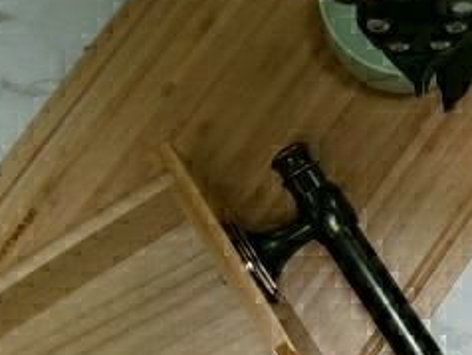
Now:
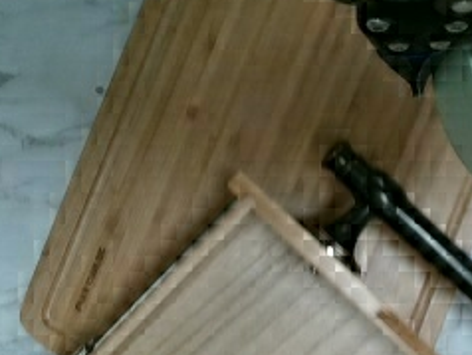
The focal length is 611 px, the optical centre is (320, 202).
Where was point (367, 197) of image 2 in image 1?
[314, 214]
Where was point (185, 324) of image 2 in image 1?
[90, 312]
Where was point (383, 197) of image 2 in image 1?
[332, 220]
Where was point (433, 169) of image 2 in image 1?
[412, 212]
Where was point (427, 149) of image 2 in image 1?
[411, 188]
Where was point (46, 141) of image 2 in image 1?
[18, 88]
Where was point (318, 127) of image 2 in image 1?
[296, 136]
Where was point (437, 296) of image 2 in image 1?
out of view
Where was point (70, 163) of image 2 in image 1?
[34, 116]
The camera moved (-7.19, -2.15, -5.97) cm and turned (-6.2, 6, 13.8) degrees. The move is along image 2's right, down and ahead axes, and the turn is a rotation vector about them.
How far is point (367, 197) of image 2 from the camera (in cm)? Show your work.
In image 1: (314, 214)
Lens distortion: small
Corrected for the turn = (314, 214) rotated by (6.2, -6, -13.8) degrees = (245, 157)
Disparity in x = 245 - 367 = -122 px
Pixels from centre = 245 - 320 = -75 px
Depth = (focal length * move right - pixels from centre * move ahead) / disparity = (611 * (-7.19) - (-75) * (-5.97)) / (-122) = (-4393.09 - 447.75) / (-122) = -4840.84 / (-122) = 39.7 cm
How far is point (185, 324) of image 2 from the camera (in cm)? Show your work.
In image 1: (90, 312)
Lens distortion: small
Corrected for the turn = (90, 312) rotated by (6.2, -6, -13.8) degrees = (46, 309)
Disparity in x = 46 - 185 = -139 px
Pixels from centre = 46 - 320 = -274 px
Depth = (focal length * move right - pixels from centre * move ahead) / disparity = (611 * (-7.19) - (-274) * (-5.97)) / (-139) = (-4393.09 - 1635.78) / (-139) = -6028.87 / (-139) = 43.4 cm
